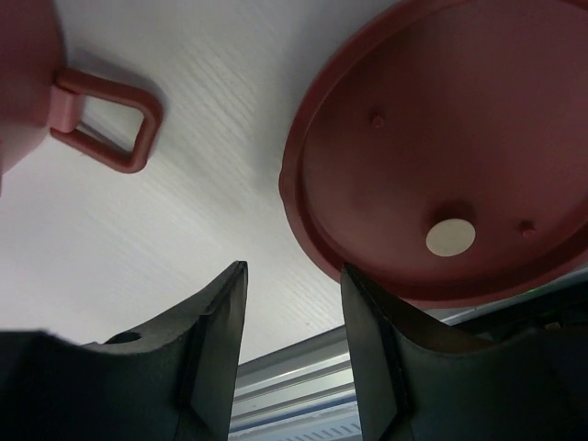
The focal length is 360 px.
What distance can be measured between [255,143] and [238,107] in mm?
16

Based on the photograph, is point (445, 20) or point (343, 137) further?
point (343, 137)

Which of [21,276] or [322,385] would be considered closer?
[21,276]

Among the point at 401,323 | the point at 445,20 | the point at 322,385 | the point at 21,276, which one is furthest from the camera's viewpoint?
the point at 322,385

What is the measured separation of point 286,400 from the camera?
0.302 meters

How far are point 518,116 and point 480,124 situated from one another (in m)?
0.013

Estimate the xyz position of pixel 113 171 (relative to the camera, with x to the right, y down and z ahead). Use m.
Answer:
(-0.083, -0.024, 0.161)

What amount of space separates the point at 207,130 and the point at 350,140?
0.058 meters

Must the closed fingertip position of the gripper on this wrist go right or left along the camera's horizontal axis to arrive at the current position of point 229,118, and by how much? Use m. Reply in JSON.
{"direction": "left", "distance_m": 0.025}

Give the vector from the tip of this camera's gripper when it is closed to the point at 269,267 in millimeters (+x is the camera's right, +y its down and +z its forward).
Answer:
(-14, 4, 47)

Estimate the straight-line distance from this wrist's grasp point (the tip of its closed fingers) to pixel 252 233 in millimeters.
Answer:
41

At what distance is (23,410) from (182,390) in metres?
0.037

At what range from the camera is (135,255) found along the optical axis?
19.7cm

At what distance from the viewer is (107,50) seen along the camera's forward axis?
0.127 metres

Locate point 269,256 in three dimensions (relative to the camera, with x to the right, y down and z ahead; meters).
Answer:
(-0.015, 0.017, 0.191)

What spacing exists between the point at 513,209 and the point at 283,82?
0.113 meters

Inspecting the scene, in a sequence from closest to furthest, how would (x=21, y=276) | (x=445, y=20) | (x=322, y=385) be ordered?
(x=445, y=20)
(x=21, y=276)
(x=322, y=385)

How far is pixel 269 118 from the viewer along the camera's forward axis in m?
0.140

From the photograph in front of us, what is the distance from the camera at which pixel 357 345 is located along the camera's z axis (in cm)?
11.3

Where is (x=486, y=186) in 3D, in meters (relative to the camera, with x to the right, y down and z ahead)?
(0.079, -0.016, 0.150)

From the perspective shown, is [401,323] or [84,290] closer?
[401,323]

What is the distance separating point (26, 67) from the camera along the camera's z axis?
10.8cm

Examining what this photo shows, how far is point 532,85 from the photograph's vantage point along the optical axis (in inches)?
4.86

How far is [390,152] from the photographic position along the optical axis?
0.142m

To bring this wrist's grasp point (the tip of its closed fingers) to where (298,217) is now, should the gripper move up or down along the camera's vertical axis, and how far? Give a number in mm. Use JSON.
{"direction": "up", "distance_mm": 23}

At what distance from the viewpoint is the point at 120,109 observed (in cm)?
14.2

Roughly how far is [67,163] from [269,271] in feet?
0.360
